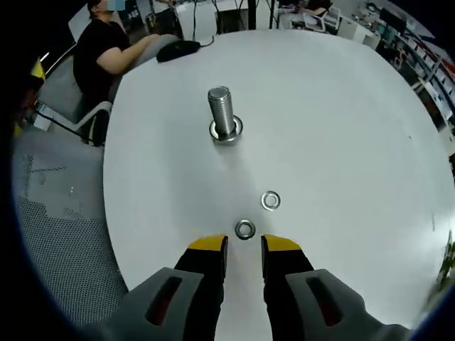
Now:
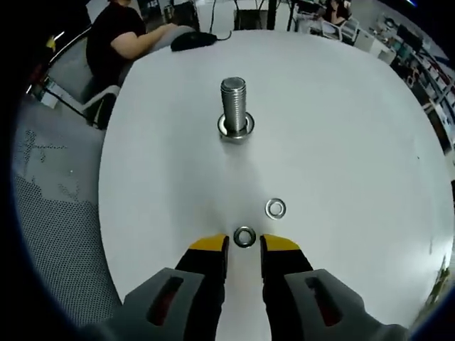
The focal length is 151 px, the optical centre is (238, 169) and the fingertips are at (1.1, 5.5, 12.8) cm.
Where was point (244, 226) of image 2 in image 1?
[244, 220]
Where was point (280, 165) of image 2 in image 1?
[271, 161]
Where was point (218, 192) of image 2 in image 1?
[216, 192]
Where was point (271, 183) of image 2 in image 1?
[264, 178]
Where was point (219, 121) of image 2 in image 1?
[210, 126]
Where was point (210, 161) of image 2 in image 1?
[206, 164]
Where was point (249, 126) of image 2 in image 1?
[238, 128]
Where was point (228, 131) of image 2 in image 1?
[219, 134]
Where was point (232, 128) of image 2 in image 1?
[222, 132]
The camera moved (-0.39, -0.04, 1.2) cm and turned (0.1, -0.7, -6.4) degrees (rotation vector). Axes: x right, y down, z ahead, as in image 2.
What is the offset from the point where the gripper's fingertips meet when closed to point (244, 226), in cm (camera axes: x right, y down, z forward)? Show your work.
Same point in image 1: (244, 220)
Lens distortion: small
With the camera's turn undone = (244, 220) rotated by (-0.1, 0.7, 6.4) degrees = (240, 221)
Parallax in y = 221 − 226 = -5 px, too small to triangulate
Estimated depth ≈ 12.8 cm
Right of the camera ≈ 0.5 cm
Down from the camera ≈ 5.1 cm
Offset = (right, down, depth) − fingertips = (0.5, 5.1, 12.8) − (1.1, 5.5, 12.8) = (-0.6, -0.4, 0.0) cm
Between the fingers? yes
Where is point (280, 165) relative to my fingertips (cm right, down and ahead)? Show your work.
Same point in image 1: (271, 161)
Lens distortion: small
With the camera's turn undone = (271, 161) rotated by (-0.1, 0.7, 6.4) degrees = (274, 165)
Parallax in x = 274 − 280 = -6 px, too small to triangulate
Estimated depth ≈ 14.7 cm
Right of the camera = (x − centre x) × depth ÷ focal length = (280 − 238) × 14.7 ÷ 151 = 4.1 cm
Down from the camera = (y − centre y) × depth ÷ focal length = (165 − 169) × 14.7 ÷ 151 = -0.4 cm
Offset = (right, down, depth) − fingertips = (4.1, -0.4, 14.7) − (1.1, 5.5, 12.8) = (3.0, -5.9, 1.9) cm
Between the fingers? no
